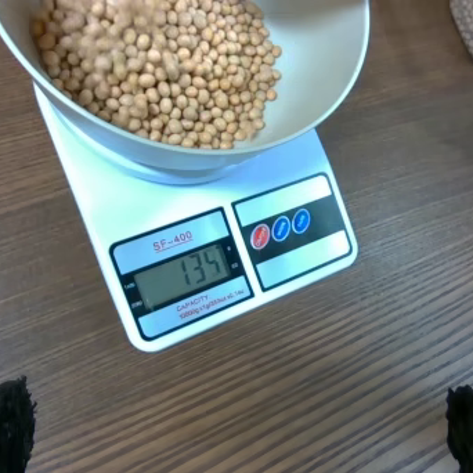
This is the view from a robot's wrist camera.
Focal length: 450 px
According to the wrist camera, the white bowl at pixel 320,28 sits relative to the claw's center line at 7.4cm up.
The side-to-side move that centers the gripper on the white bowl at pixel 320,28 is 3.7cm to the right.
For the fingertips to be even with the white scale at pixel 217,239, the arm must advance 16.3cm.
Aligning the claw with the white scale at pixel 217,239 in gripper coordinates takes 1.9cm to the left and 3.6cm down.
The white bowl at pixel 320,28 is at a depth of 23.9cm.
